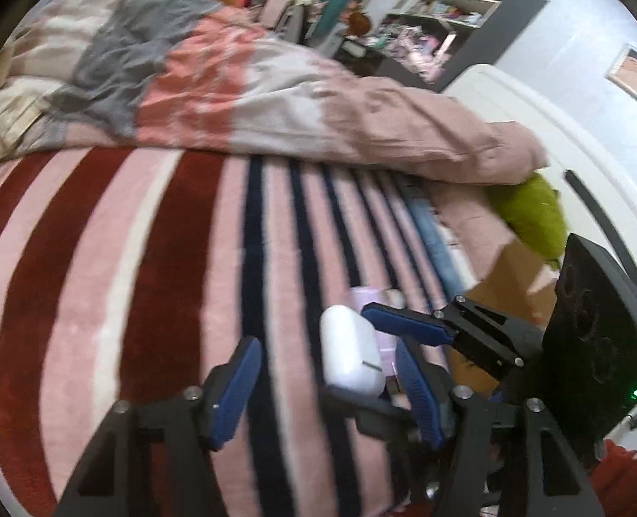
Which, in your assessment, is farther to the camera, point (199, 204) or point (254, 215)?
point (254, 215)

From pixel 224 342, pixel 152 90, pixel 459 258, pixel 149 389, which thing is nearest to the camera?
pixel 149 389

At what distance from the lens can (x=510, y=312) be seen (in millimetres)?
252

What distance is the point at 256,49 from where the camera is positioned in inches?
13.58

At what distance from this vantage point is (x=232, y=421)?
0.265 ft

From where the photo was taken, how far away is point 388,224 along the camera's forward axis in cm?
47.4

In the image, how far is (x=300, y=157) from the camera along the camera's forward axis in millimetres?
444

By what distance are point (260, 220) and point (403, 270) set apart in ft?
0.769

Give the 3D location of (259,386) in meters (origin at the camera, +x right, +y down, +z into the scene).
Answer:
(-0.052, 0.109, 0.205)

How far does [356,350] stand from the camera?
13.6 centimetres

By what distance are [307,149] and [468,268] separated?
1.382 ft

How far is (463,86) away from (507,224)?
946mm

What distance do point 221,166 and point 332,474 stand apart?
0.405 meters

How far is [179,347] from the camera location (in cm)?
19.1

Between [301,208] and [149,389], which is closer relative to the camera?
[149,389]

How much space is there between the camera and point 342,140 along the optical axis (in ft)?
1.453

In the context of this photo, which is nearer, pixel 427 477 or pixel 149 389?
pixel 427 477

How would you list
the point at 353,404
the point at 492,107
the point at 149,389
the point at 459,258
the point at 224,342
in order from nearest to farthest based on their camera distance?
the point at 353,404 < the point at 149,389 < the point at 224,342 < the point at 459,258 < the point at 492,107

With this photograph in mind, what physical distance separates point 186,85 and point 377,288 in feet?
1.366

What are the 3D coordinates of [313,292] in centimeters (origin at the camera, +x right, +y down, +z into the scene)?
(-0.6, 3.9, 29.8)

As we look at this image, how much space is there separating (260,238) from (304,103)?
260 millimetres

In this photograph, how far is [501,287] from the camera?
279 millimetres

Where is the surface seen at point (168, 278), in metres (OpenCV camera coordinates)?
(-0.143, 0.018, 0.222)
